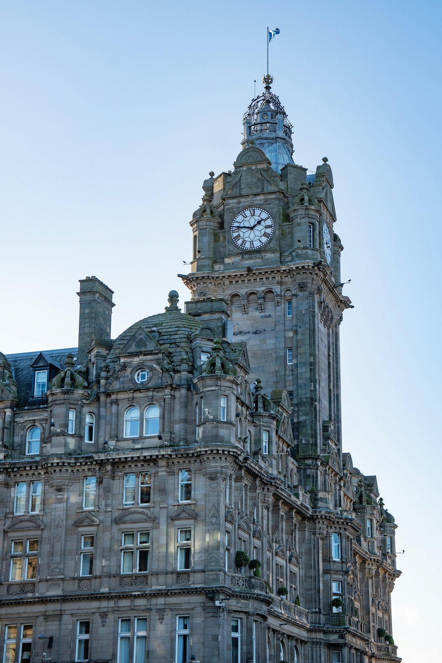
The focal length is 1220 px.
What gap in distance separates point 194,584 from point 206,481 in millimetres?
6621

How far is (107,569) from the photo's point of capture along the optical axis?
3105 inches

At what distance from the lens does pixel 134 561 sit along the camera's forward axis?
258ft

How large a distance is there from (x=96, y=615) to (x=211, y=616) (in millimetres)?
7798

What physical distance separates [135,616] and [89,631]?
3.40 metres

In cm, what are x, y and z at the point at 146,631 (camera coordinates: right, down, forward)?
(-465, 1884, 7669)

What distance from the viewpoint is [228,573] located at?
77875 millimetres

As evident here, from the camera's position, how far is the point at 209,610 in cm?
7569

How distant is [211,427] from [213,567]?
896 centimetres

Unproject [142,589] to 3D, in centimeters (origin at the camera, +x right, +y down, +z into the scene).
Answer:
(-501, 1637, 7750)

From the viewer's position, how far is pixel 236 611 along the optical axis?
255 feet

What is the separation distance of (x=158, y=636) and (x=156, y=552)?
5257mm

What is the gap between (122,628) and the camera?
77.6 meters

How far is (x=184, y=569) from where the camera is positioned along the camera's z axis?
7738cm

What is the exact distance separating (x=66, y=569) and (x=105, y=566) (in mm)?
2797

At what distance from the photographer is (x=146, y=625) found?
77.0 meters

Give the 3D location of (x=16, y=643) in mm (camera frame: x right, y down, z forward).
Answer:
(-13394, 20417, 79812)

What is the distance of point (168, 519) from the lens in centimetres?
7869
